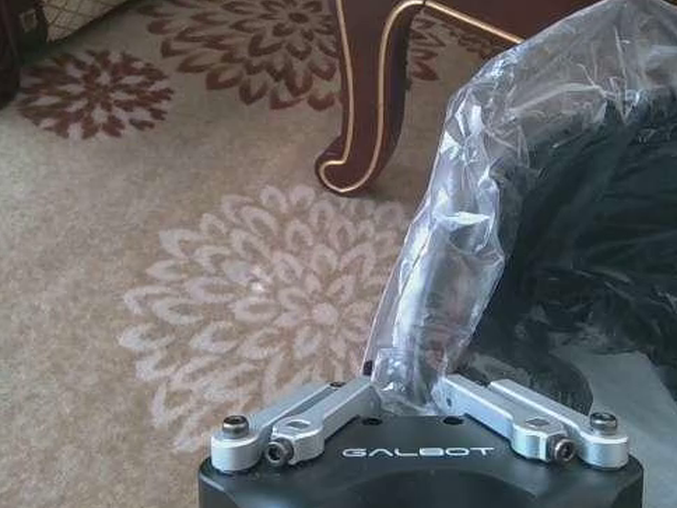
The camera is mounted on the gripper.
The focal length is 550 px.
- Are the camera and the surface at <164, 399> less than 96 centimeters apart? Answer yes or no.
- yes
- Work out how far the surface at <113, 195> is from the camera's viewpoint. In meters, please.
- approximately 0.726 meters
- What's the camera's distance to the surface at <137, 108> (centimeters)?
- approximately 83.4 centimeters
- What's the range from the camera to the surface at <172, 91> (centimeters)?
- approximately 87.1 centimeters
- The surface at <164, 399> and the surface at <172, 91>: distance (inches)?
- approximately 19.9 inches
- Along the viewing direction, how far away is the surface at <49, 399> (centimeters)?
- approximately 55.8 centimeters
